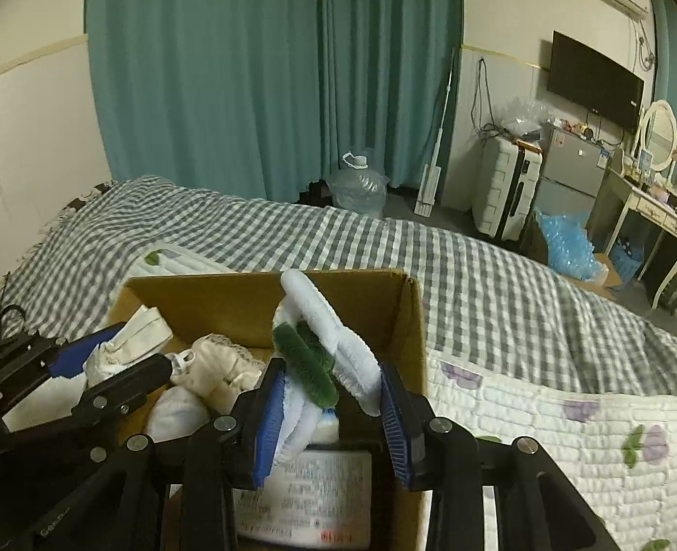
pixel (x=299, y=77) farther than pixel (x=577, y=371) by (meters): 1.261
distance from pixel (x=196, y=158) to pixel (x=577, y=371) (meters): 1.275
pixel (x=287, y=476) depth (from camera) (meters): 0.151
